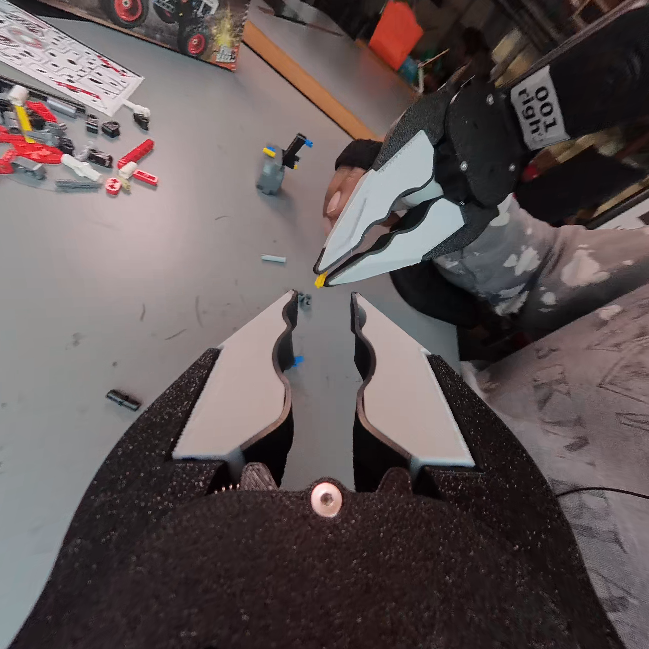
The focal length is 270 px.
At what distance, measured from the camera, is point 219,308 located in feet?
0.67

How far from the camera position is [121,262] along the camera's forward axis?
18.4cm

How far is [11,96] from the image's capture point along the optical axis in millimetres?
199

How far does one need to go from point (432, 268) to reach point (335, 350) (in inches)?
9.08

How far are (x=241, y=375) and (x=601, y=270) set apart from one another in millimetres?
370

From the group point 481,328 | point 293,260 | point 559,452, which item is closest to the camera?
point 559,452

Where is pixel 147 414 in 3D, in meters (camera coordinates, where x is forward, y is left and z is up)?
(0.072, 0.047, -0.024)

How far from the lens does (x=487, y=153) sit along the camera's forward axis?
174mm

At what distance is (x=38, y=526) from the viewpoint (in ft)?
0.36

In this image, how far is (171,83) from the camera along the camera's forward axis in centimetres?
33.0

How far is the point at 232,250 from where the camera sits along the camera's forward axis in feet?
0.80

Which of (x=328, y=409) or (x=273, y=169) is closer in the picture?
(x=328, y=409)

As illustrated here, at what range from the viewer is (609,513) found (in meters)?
0.17

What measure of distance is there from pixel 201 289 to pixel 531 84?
24.2cm

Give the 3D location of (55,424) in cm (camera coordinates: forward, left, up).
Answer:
(12.7, 12.5, -4.7)

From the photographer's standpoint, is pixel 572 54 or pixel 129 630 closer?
pixel 129 630

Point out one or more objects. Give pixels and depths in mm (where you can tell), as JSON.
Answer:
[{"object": "small dark grey connector", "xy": [305, 301], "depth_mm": 247}, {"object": "blue pin", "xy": [298, 360]}, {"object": "yellow axle", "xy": [319, 280], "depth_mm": 161}, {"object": "black pin", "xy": [123, 400], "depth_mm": 141}, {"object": "small grey-black assembly", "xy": [277, 165], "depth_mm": 288}, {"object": "grey axle", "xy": [273, 259], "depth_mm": 259}]

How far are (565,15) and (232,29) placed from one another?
5.86 metres
